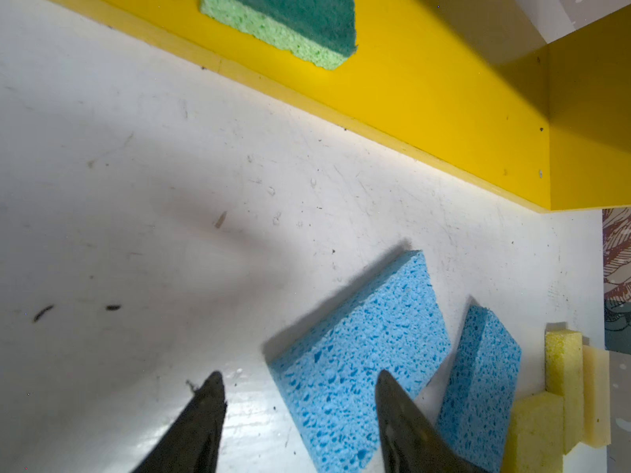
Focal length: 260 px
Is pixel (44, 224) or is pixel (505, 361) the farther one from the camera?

pixel (505, 361)

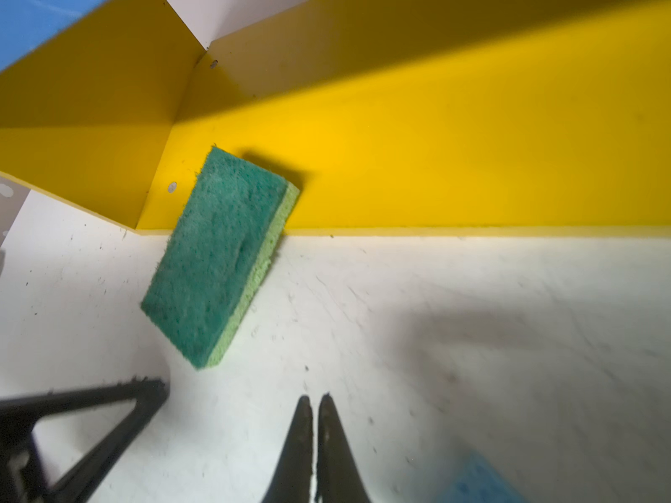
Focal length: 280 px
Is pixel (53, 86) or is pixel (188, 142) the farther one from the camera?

pixel (188, 142)

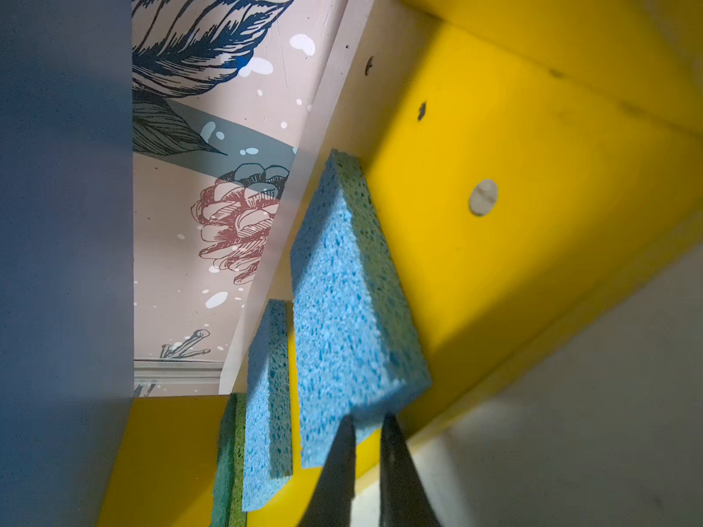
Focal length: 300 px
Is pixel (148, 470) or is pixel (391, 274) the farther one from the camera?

pixel (148, 470)

